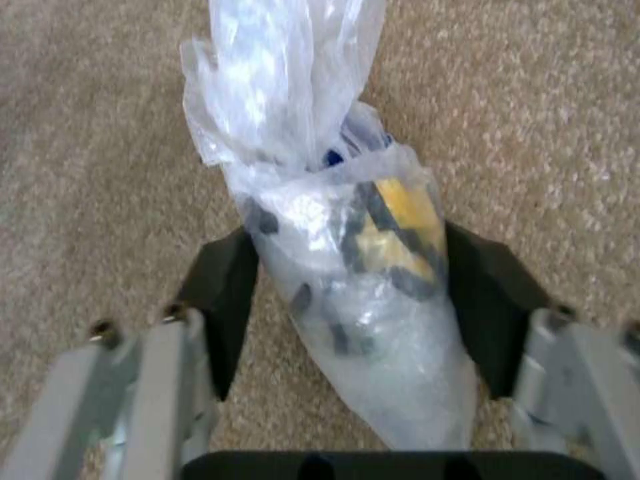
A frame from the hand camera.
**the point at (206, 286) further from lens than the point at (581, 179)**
No

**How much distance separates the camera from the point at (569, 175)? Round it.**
Maybe 0.14 m.

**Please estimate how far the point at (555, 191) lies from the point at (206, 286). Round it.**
My estimate is 0.14 m.

